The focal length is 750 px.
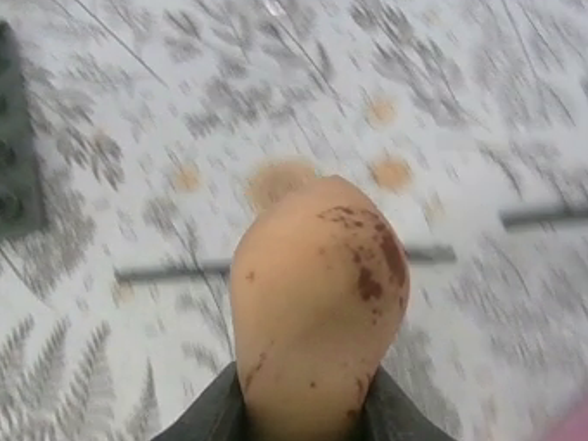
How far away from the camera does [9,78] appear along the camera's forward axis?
0.41m

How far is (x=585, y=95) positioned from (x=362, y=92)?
0.12 m

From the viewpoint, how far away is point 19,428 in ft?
1.10

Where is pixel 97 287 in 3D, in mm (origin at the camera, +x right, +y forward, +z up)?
(-96, 365, -33)

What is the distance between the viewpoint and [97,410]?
0.34 m

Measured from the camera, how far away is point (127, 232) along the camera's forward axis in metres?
0.38

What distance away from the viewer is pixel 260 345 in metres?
0.12

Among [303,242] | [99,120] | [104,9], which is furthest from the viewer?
[104,9]

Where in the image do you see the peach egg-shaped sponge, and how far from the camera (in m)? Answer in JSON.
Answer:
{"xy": [315, 305], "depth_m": 0.110}

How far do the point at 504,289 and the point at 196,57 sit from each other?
8.15 inches

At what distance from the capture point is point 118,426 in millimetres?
336

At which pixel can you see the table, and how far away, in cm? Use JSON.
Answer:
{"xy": [89, 350], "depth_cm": 35.2}

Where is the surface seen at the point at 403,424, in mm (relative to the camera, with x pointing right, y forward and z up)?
(16, 104, -29)

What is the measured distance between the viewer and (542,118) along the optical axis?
0.40 metres

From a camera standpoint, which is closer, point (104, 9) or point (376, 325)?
point (376, 325)

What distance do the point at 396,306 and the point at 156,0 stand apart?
363 millimetres

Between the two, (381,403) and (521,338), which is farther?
(521,338)

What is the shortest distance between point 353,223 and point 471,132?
30.0 centimetres

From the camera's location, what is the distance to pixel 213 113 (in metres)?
0.41
